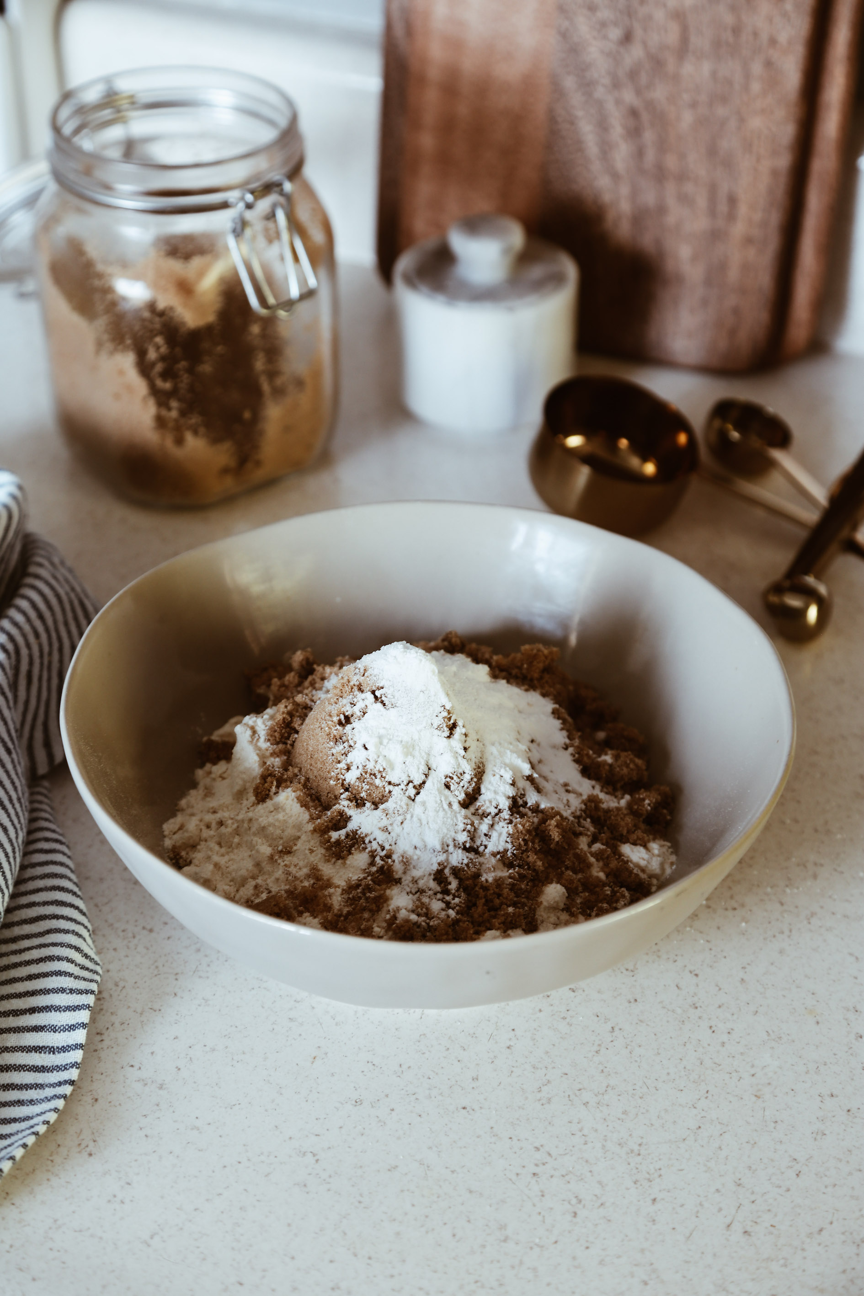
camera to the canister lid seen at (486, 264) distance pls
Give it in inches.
29.8 inches
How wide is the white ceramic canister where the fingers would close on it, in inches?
3.1 inches
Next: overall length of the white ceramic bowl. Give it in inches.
10.2 inches
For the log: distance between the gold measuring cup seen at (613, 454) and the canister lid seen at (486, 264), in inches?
4.1 inches
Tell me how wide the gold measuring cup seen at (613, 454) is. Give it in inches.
2.6 inches
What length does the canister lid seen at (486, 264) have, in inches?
3.1 inches
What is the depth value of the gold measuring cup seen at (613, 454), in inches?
28.9 inches
